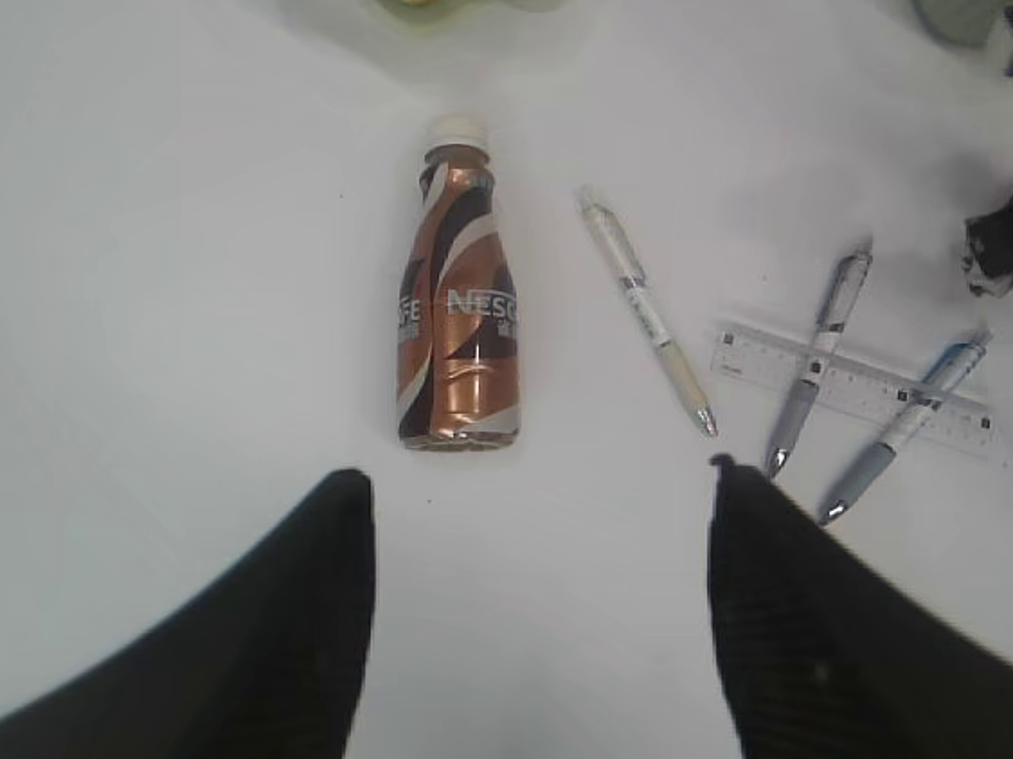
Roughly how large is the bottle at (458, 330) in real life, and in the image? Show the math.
Real size ≈ 16.4 cm
Endpoints: (458, 117), (458, 450)
Apparent size = 450 − 117 = 333 px
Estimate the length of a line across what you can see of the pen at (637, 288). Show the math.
Real size ≈ 14.9 cm
Endpoints: (585, 190), (716, 436)
Apparent size = √((716 − 585)² + (436 − 190)²) = 279 px
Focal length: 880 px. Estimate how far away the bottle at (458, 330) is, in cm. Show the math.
Depth = focal length × real size ÷ apparent size = 880 × 16.4 ÷ 333 = 43.3 cm
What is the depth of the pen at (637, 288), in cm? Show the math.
Depth = focal length × real size ÷ apparent size = 880 × 14.9 ÷ 279 = 47.0 cm
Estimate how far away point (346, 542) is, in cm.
10.2
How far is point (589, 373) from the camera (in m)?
0.46
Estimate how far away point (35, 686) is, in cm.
39.3
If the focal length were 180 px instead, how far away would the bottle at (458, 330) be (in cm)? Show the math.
Depth = focal length × real size ÷ apparent size = 180 × 16.4 ÷ 333 = 8.9 cm
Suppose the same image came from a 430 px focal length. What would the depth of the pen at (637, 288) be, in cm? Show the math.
Depth = focal length × real size ÷ apparent size = 430 × 14.9 ÷ 279 = 23.0 cm
